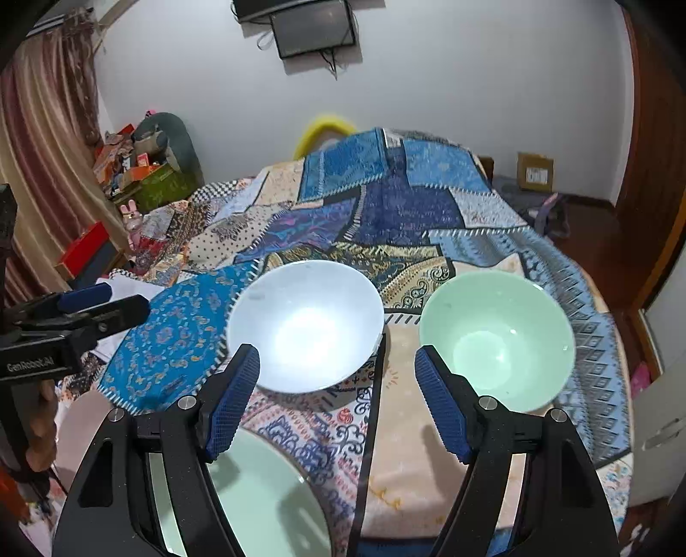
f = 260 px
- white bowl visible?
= yes
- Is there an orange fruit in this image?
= no
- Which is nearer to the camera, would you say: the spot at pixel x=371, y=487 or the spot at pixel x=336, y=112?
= spot at pixel x=371, y=487
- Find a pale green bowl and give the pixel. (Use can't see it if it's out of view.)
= x=497, y=339
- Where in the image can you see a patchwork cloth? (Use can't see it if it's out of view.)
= x=412, y=450
